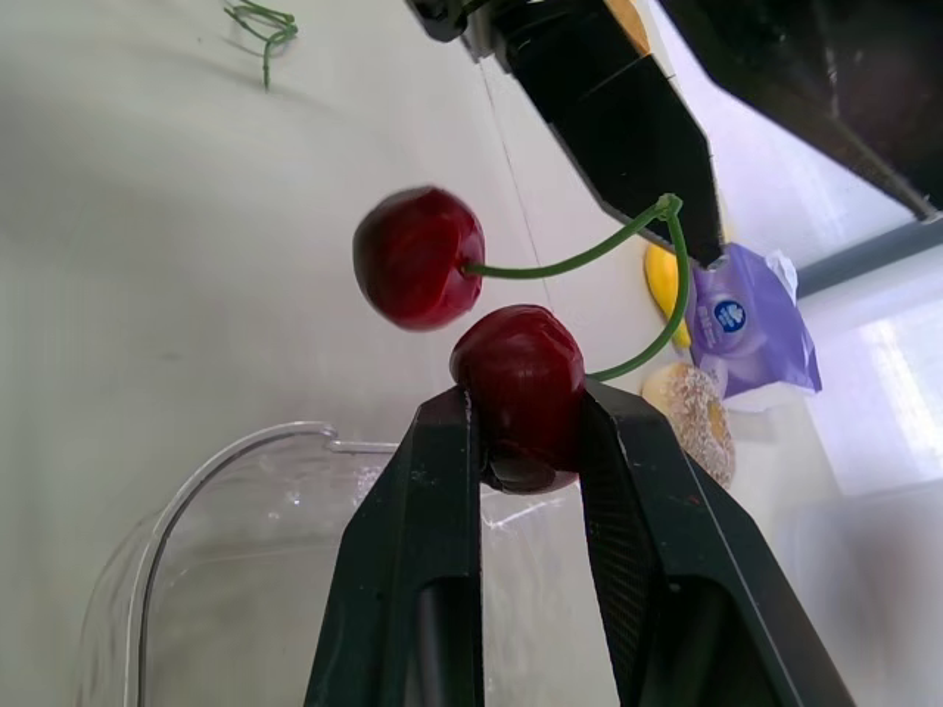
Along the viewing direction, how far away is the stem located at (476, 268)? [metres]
The distance between the lens and the stem located at (476, 268) is 0.125 metres.
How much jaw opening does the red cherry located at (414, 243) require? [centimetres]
The width across the red cherry located at (414, 243) works out to 2.8 centimetres.
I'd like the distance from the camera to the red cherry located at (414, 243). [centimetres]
The depth of the red cherry located at (414, 243) is 11.9 centimetres.
